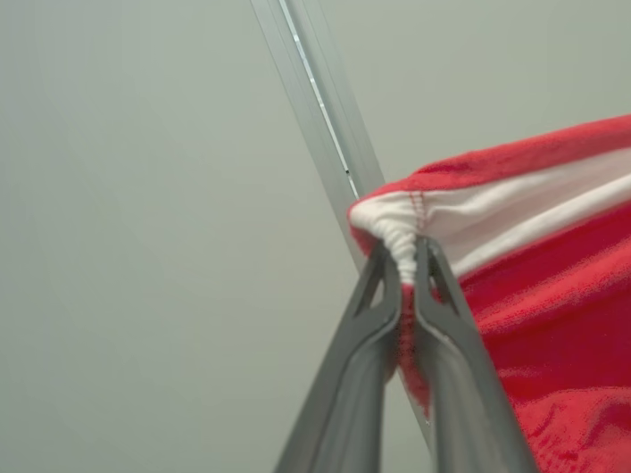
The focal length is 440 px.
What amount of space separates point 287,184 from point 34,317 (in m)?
0.267

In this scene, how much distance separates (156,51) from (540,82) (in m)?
0.462

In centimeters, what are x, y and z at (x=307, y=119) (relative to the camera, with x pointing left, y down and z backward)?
(0.7, -13.1, -48.8)

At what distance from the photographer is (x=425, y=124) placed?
508mm

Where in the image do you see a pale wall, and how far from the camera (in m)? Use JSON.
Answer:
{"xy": [45, 187], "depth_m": 0.448}

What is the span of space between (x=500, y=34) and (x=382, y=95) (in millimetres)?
185

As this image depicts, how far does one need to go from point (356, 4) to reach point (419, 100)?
131 millimetres

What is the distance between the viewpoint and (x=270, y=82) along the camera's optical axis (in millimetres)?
478

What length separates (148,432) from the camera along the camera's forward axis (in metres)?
0.465

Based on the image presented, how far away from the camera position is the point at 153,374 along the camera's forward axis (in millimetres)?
458

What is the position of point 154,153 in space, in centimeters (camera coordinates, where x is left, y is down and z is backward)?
(15.1, -8.2, -44.9)

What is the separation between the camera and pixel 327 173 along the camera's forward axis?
49.4 centimetres

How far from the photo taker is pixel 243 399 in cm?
48.0

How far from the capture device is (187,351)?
462 millimetres

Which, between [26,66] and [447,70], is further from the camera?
[447,70]

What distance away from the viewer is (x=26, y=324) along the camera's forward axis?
0.447m
